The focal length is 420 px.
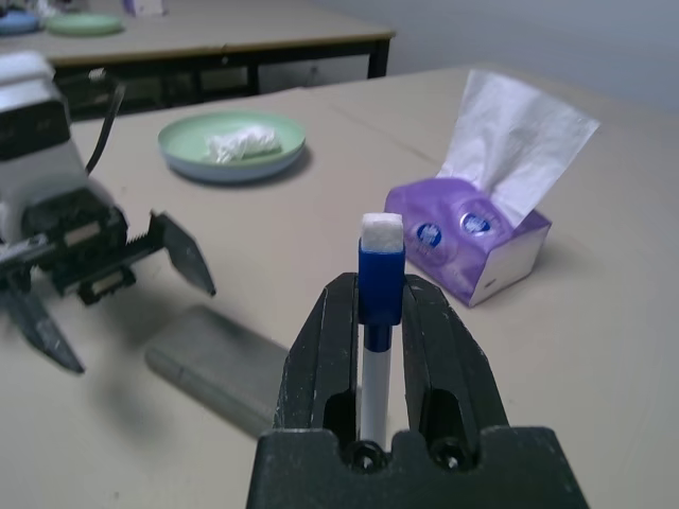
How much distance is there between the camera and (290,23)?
1381mm

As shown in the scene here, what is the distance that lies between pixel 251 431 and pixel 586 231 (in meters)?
0.42

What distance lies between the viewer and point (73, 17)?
1124 millimetres

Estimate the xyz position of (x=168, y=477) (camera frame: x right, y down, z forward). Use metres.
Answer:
(-0.094, 0.127, 0.235)

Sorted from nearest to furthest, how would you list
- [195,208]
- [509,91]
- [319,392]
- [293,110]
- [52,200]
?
[319,392]
[52,200]
[509,91]
[195,208]
[293,110]

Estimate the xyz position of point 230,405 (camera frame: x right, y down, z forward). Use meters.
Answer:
(-0.065, 0.097, 0.264)

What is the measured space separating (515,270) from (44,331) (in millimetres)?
354

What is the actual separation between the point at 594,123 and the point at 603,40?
1228mm

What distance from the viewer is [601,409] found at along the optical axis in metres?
0.29

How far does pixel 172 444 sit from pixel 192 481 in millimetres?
27

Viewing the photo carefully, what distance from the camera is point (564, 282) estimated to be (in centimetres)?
39.7

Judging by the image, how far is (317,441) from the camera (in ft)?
0.21

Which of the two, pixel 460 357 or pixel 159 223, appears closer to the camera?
pixel 460 357

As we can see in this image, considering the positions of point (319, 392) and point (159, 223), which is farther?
point (159, 223)

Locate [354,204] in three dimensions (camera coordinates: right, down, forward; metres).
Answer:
(0.024, -0.056, 0.488)

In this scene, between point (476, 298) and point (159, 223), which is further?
point (476, 298)

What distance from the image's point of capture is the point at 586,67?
1.31 meters

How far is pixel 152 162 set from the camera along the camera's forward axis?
1.770 feet

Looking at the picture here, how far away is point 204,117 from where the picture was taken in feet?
1.98

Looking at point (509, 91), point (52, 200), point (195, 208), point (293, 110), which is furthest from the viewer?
point (293, 110)

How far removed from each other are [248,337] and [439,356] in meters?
0.22

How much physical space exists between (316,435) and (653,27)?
1.53 meters

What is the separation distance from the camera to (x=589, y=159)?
642 millimetres
